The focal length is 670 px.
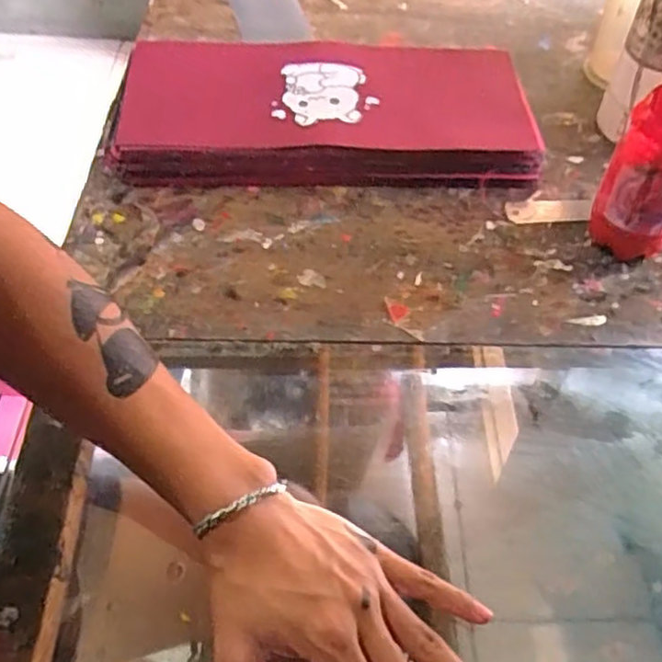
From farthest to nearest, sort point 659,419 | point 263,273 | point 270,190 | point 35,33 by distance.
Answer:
point 35,33 > point 270,190 > point 263,273 > point 659,419

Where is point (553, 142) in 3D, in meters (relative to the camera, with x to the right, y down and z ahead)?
(0.213, -0.180, 0.644)

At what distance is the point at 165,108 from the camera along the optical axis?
0.595 meters

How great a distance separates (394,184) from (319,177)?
0.066m

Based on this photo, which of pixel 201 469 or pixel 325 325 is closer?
pixel 201 469

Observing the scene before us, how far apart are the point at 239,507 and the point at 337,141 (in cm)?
34.1

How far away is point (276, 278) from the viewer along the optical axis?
527 millimetres

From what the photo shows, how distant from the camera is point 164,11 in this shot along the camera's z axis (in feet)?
2.515

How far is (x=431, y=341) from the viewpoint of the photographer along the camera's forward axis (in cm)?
48.9

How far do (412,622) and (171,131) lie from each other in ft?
1.422

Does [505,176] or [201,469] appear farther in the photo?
[505,176]

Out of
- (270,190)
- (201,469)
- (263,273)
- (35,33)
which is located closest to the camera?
(201,469)

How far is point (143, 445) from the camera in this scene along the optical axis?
14.09 inches

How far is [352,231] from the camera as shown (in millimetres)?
557

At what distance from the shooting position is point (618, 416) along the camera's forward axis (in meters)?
0.447

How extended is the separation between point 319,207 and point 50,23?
1615mm

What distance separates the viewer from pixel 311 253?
21.29 inches

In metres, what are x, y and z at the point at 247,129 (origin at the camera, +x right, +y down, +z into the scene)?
(-0.069, -0.168, 0.583)

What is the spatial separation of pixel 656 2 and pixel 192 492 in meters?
0.518

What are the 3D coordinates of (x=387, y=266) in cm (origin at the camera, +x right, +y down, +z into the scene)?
(4.5, -5.1, 53.4)

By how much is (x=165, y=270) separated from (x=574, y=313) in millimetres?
312

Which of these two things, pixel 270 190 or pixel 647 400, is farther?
pixel 270 190

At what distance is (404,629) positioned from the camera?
339mm
